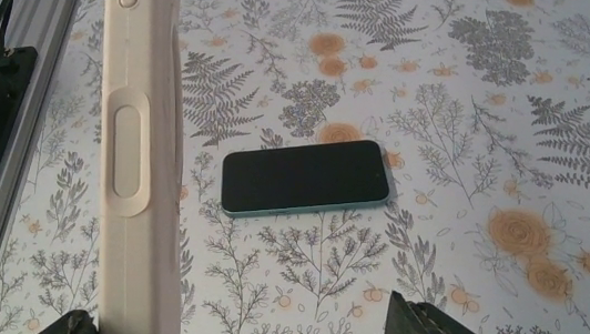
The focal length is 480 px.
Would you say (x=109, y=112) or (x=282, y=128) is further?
(x=282, y=128)

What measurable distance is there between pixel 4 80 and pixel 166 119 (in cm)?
51.2

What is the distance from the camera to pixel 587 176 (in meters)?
0.43

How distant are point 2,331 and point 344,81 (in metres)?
0.40

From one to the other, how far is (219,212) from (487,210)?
22.8 centimetres

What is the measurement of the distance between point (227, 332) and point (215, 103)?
24.9 cm

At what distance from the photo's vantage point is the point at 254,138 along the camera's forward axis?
47.5 cm

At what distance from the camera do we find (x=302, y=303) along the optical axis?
36.8 centimetres

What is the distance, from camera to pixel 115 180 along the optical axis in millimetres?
93

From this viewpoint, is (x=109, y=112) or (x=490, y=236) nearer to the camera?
(x=109, y=112)

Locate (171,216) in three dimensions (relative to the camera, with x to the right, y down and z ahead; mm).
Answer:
(-27, 11, 102)

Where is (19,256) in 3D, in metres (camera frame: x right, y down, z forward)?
(-0.246, 0.080, 0.400)

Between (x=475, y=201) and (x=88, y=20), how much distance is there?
53.1cm

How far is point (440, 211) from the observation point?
415 millimetres

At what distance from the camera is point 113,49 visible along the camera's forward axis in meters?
0.10

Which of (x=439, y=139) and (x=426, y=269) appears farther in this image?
(x=439, y=139)

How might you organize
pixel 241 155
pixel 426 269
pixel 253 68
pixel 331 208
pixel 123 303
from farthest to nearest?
pixel 253 68
pixel 241 155
pixel 331 208
pixel 426 269
pixel 123 303

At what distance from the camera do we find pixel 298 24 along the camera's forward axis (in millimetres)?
587

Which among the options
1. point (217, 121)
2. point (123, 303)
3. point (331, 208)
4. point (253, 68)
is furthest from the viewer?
point (253, 68)

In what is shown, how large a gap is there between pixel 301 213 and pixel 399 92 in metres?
0.18

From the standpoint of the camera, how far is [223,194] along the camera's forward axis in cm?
42.7

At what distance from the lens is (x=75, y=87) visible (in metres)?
0.54

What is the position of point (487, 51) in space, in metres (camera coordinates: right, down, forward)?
(0.207, -0.125, 0.540)
